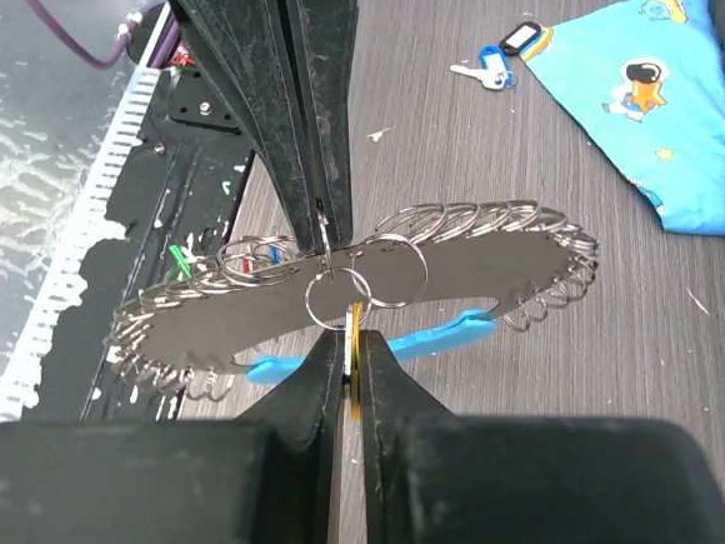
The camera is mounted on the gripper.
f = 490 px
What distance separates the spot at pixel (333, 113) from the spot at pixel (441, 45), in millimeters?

417 millimeters

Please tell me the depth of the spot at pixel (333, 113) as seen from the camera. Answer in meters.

0.110 meters

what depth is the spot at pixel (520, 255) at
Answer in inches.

5.8 inches

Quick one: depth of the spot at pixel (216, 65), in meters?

0.142 meters

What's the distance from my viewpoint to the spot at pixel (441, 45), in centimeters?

47.6 centimeters

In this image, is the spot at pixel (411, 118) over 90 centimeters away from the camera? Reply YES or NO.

NO

